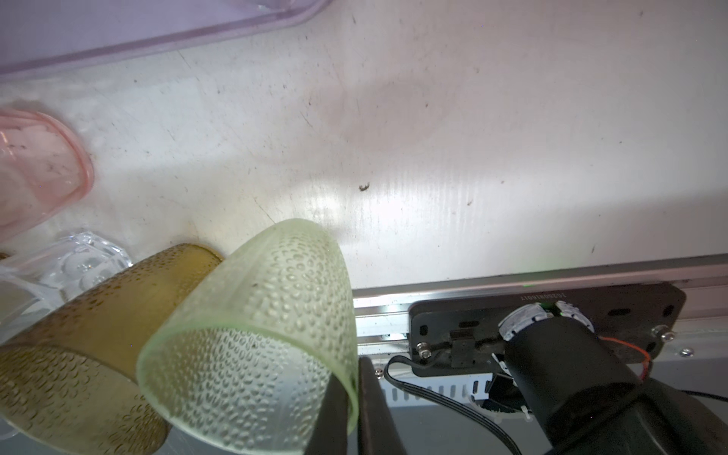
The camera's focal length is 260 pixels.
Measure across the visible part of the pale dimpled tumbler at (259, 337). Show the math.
True size: about 6.2 cm
Endpoints: (149, 341), (355, 334)
Apparent size = sqrt((355 - 149)^2 + (341 - 334)^2) = 206 px
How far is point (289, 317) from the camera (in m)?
0.073
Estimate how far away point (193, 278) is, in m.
0.159
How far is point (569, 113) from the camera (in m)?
0.147
